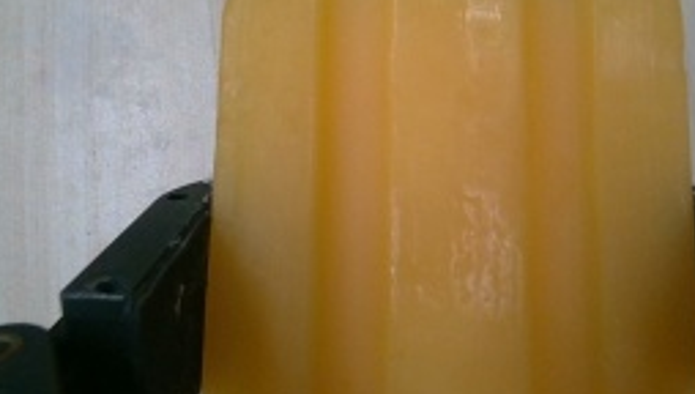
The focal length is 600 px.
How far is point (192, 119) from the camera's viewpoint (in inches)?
7.00

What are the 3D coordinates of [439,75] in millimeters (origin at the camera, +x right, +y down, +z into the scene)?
(12, -16, 75)

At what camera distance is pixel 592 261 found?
0.08 meters

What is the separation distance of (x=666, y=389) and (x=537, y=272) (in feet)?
0.07

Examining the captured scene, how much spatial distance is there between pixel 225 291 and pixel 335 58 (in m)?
0.04

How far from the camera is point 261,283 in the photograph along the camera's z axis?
0.08m

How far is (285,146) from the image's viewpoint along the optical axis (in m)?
0.08

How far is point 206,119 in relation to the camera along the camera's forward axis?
0.583ft

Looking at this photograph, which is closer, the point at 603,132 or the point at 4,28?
the point at 603,132

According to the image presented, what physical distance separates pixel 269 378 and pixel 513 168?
0.04 metres

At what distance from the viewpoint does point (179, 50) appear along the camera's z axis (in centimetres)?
18.0

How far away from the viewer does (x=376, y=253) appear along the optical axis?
7.7cm

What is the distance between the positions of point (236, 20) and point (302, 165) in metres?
0.02

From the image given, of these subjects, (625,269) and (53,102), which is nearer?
(625,269)

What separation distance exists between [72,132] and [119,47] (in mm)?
29

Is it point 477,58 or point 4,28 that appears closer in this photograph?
point 477,58

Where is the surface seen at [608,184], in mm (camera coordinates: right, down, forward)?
(34, -2, 76)

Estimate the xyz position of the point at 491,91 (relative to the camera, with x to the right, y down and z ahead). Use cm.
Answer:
(1.8, -1.4, 7.5)

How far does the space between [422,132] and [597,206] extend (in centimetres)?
2.5

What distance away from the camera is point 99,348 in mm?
67

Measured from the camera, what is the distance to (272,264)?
80 mm
